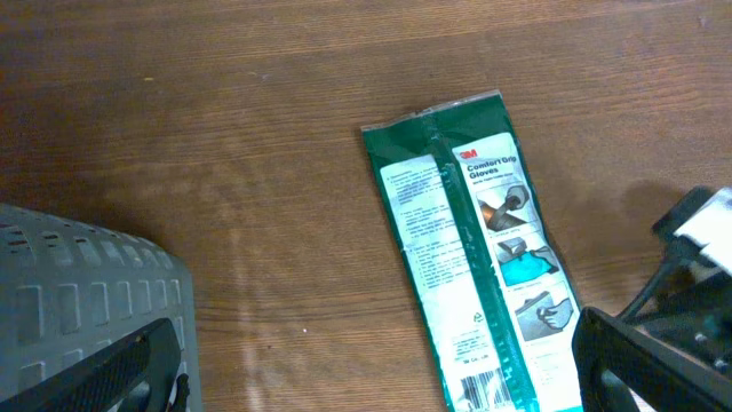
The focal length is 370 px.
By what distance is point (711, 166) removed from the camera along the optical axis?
0.340 m

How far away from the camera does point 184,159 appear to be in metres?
0.380

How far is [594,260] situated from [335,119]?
278 millimetres

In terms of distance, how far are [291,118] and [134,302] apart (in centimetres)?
21.6

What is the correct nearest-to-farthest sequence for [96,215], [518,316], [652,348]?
[652,348] < [518,316] < [96,215]

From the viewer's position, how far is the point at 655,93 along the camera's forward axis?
35.4 cm

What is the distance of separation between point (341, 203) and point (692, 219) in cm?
26.4

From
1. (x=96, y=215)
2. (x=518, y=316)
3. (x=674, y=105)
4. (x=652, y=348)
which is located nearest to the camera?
(x=652, y=348)

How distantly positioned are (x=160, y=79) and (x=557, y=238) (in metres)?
0.434

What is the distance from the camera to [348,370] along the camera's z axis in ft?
1.112

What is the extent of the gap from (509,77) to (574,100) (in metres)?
0.066

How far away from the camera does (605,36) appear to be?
0.366 metres

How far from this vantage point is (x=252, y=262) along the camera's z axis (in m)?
0.359

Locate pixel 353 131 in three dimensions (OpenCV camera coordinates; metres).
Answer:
(-0.014, -0.076, 0.371)

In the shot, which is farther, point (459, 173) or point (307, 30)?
point (307, 30)

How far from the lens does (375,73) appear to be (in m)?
0.378

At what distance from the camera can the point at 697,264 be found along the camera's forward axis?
0.237m

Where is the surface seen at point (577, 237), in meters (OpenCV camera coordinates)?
(0.193, 0.028, 0.341)

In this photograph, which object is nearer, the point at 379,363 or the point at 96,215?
the point at 379,363

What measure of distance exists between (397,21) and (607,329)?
0.377 metres

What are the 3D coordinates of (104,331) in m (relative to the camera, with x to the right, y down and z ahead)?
(-0.155, 0.073, 0.216)

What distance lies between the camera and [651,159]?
0.345 m

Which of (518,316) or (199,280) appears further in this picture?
(199,280)
